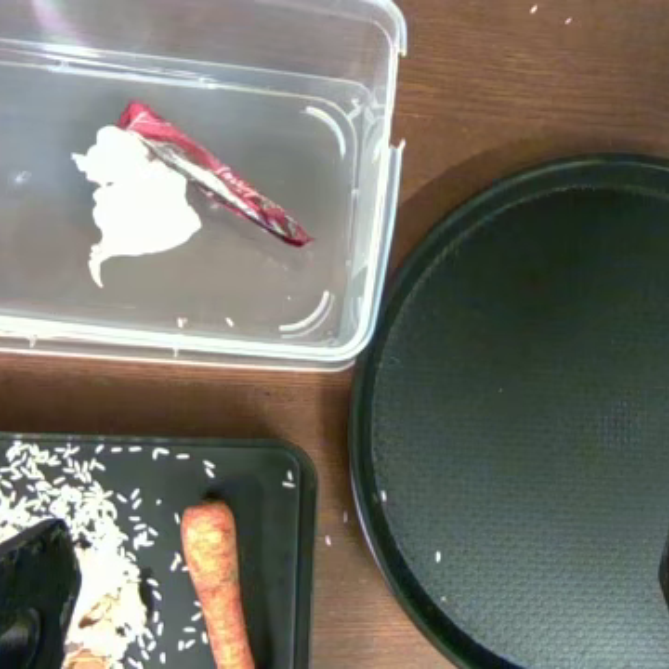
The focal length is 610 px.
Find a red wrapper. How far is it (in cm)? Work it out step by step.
Pixel: (177, 149)
Endpoints: (124, 109), (300, 244)
Size in pixels = sqrt((300 - 124)**2 + (244 - 109)**2) = 222 px
Real size ~ 13.0 cm
Distance from the camera = focal length * real size / size in pixels = 610 * 13.0 / 222 = 35.7 cm
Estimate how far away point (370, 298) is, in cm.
30.8
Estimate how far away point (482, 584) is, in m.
0.381
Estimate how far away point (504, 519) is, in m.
0.387
